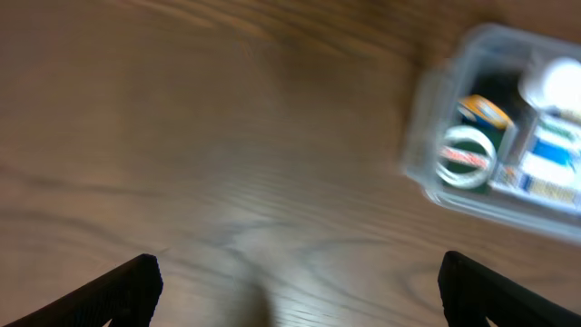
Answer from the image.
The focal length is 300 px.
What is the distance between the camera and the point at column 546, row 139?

The point at column 546, row 139 has a depth from the camera of 241mm.

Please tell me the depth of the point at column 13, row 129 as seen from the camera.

The distance from the camera to the point at column 13, row 129 is 311mm.

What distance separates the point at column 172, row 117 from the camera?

From the viewpoint of this photo, the point at column 172, row 117 is 308mm away.

